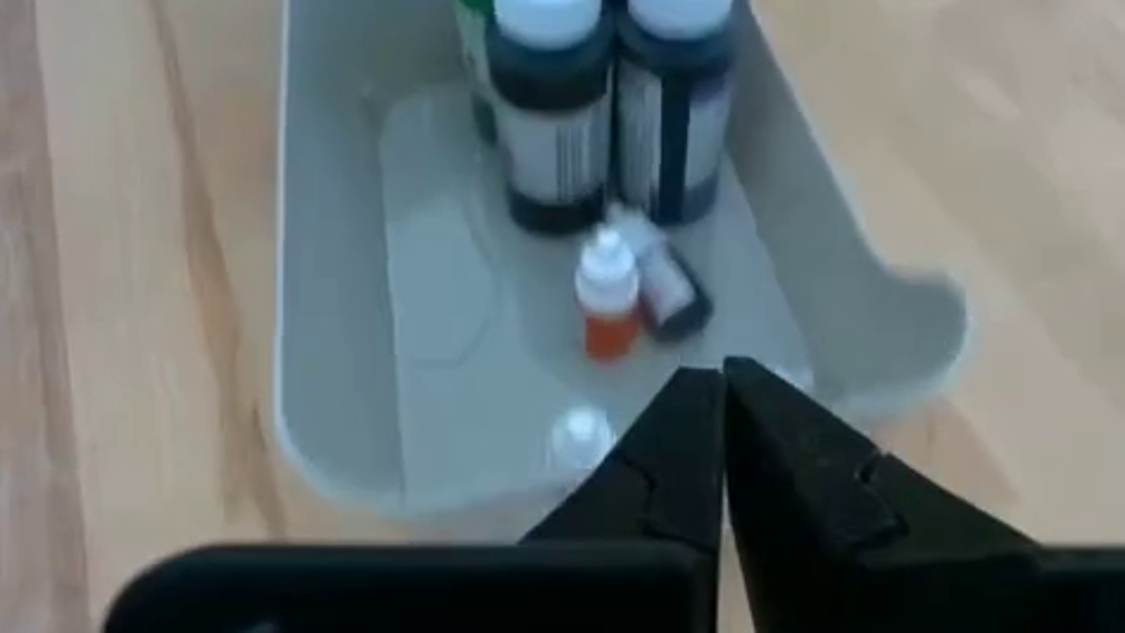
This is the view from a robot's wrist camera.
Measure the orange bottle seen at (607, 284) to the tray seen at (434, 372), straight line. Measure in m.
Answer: They're about 0.065 meters apart.
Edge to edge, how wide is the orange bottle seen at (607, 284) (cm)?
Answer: Roughly 1.6 centimeters.
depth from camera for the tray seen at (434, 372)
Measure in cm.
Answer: Its depth is about 23.2 centimeters.
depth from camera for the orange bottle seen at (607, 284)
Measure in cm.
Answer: The camera is 20.8 centimeters from the orange bottle seen at (607, 284).
